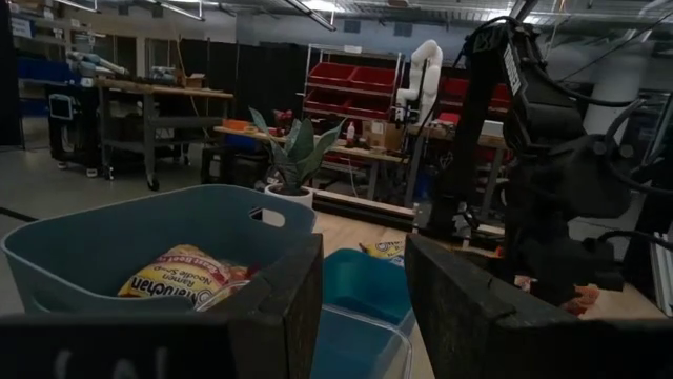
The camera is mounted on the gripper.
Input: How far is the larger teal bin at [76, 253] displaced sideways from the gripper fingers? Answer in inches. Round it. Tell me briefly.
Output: Should be 11 inches to the left.
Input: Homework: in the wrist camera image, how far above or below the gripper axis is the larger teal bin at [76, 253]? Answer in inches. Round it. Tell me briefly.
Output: Just 5 inches down.
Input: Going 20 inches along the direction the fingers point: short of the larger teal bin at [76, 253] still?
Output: nope
